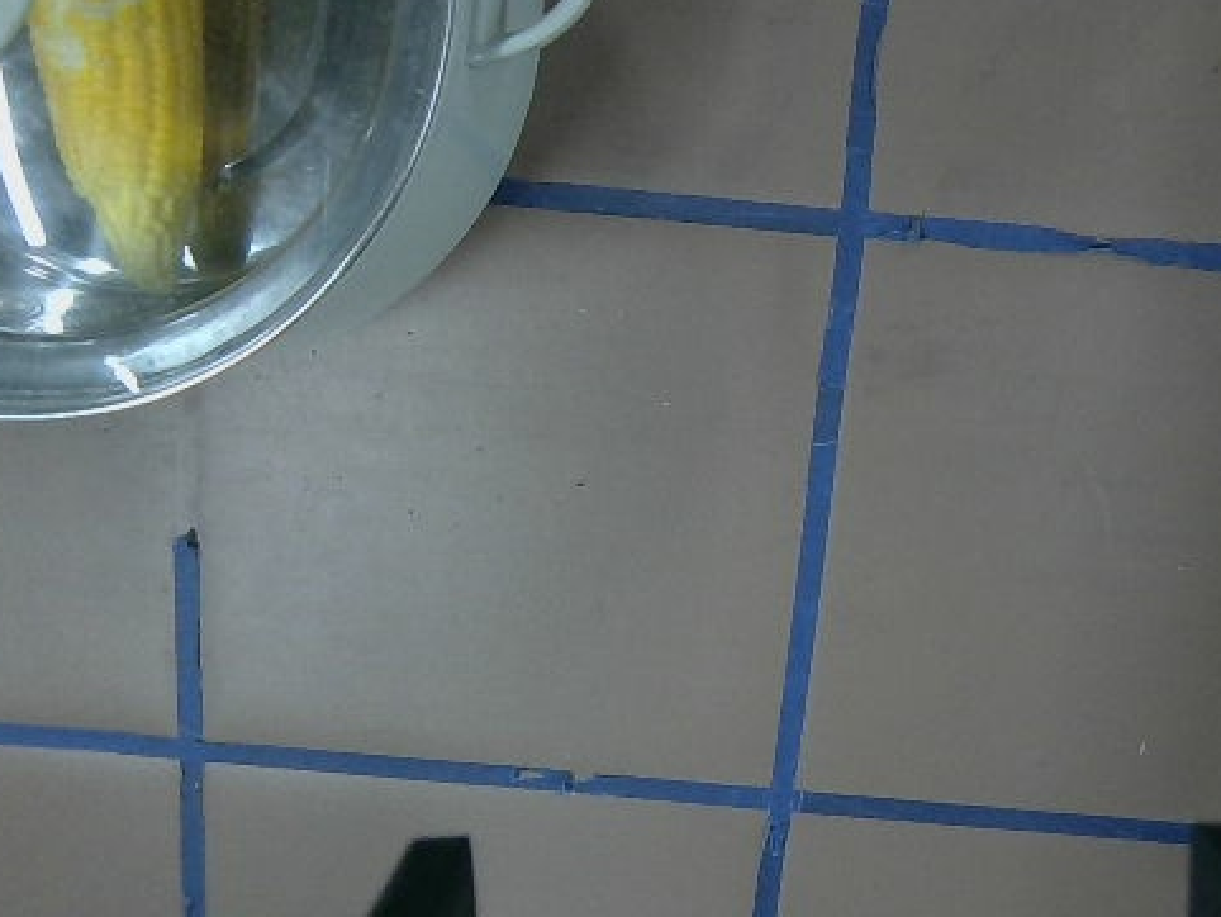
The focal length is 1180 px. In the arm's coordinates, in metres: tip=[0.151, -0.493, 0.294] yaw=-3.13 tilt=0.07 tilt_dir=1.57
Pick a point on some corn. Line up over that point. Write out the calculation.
Corn: pixel (125, 62)
Where the gripper would land: (770, 443)
Error right in the picture ≈ -0.181 m
Error up in the picture ≈ 0.132 m
Picture right, in the arm's axes = (cos(yaw), sin(yaw)) = (cos(-3.13), sin(-3.13)) = (-1.000, -0.012)
Picture up, in the arm's axes = (-sin(yaw), cos(yaw)) = (0.012, -1.000)
Move = error right * picture right + error up * picture up = -0.181 * (-1.000, -0.012) + 0.132 * (0.012, -1.000) = (0.183, -0.130) m
Target = tip + move = (0.151, -0.493) + (0.183, -0.130) = (0.334, -0.623) m
Length of the move = sqrt(0.183^2 + (-0.130)^2) = 0.224 m
Lined up before the move (within 0.02 m)? 0.224 >= 0.02, so no
